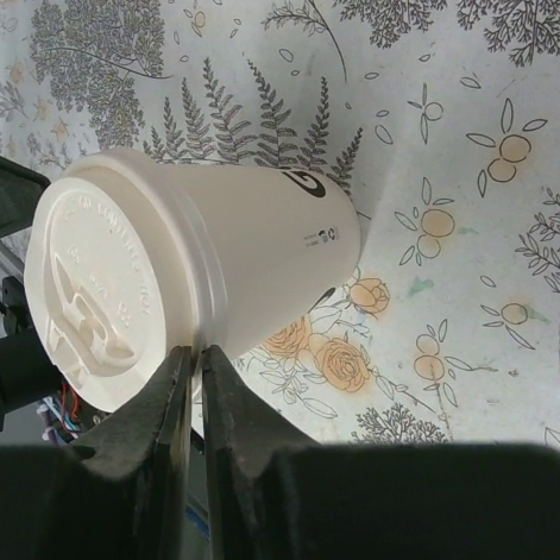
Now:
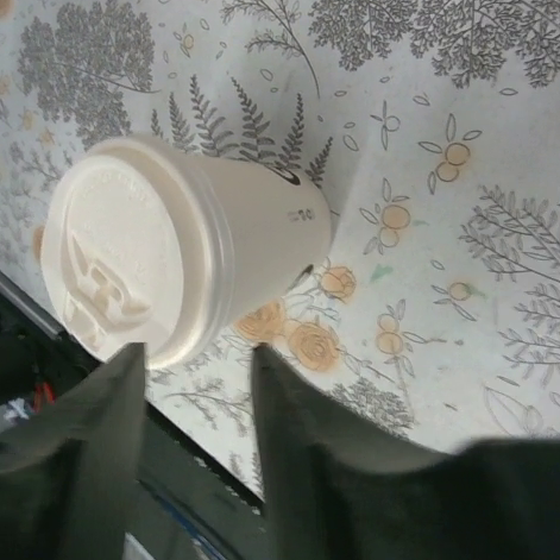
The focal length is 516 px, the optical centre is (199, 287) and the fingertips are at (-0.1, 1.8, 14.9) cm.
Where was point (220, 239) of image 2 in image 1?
[209, 279]
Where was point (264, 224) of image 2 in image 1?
[273, 250]
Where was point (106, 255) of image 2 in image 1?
[89, 285]
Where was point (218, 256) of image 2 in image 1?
[206, 300]
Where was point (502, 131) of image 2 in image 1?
out of view
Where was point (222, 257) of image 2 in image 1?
[212, 301]
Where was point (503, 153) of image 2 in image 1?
out of view
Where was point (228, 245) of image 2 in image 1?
[220, 286]
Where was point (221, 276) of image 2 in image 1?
[211, 322]
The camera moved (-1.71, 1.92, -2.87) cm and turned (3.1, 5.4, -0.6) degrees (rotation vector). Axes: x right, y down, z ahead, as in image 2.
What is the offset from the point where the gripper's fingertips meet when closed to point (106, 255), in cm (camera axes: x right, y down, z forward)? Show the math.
Same point in image 1: (89, 285)
Lens distortion: small
Corrected for the turn = (89, 285) rotated by (-3.1, -5.4, 0.6) degrees = (37, 312)
Parallax in x = 37 - 106 = -69 px
Pixels from centre = 37 - 199 = -162 px
Depth = (focal length * move right - pixels from centre * move ahead) / parallax = (516 * (-1.71) - (-162) * (-2.87)) / (-69) = (-882.36 - 464.94) / (-69) = -1347.3 / (-69) = 19.5 cm
Right of the camera = (x - centre x) * depth / focal length = (106 - 199) * 19.5 / 516 = -3.5 cm
Down from the camera = (y - centre y) * depth / focal length = (255 - 287) * 19.5 / 516 = -1.2 cm
From the fingertips = (right, down, depth) - fingertips = (-3.5, -1.2, 19.5) - (-0.1, 1.8, 14.9) = (-3.4, -3.0, 4.6) cm
Between the fingers? no
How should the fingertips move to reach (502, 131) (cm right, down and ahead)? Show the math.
Same point in image 1: out of view, so can't triangulate
Depth ≈ 20.2 cm
Right of the camera ≈ 12.0 cm
Down from the camera ≈ -6.2 cm
From the fingertips = (right, down, depth) - fingertips = (12.0, -6.2, 20.2) - (-0.1, 1.8, 14.9) = (12.1, -8.0, 5.3) cm
Between the fingers? no
